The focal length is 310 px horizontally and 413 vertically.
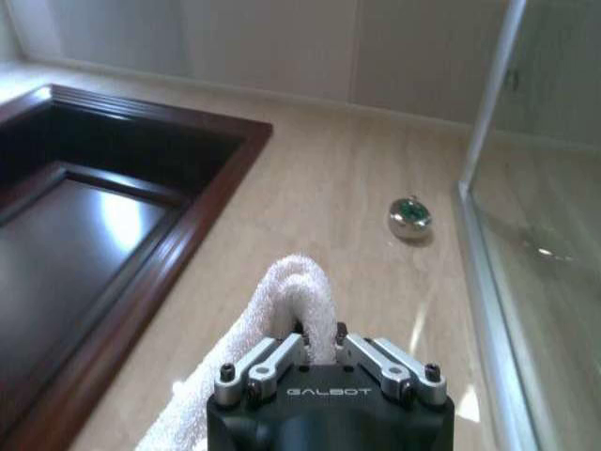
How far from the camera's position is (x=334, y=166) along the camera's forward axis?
2.705 feet

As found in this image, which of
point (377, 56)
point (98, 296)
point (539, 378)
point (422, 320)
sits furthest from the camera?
point (377, 56)

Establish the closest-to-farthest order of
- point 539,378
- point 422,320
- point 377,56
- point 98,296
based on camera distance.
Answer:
point 539,378 → point 422,320 → point 98,296 → point 377,56

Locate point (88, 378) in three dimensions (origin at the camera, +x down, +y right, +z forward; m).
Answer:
(0.143, -0.279, 0.393)

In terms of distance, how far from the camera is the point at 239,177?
763 mm

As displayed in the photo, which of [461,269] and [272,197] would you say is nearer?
[461,269]

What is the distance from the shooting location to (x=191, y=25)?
3.595 feet

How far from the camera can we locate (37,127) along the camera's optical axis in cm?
97.6

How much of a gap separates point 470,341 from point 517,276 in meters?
0.131

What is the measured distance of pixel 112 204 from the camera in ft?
2.809

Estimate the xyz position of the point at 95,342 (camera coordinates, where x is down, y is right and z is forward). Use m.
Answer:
(0.118, -0.296, 0.431)

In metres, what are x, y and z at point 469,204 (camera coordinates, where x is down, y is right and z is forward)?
(-0.045, 0.364, 0.666)

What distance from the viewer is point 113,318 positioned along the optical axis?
46.2 cm

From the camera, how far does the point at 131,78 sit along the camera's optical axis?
122.2cm

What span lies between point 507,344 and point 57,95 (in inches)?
53.40

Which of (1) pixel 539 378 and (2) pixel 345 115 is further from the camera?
(2) pixel 345 115

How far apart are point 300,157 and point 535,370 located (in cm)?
62.4

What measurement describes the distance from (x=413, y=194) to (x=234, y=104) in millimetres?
669

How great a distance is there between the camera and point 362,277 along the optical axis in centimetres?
56.4

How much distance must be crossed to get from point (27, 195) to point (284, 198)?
0.756 m

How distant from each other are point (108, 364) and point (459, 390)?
1.593ft

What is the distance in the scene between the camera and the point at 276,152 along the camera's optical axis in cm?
86.5

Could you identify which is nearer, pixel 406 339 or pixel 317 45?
pixel 406 339
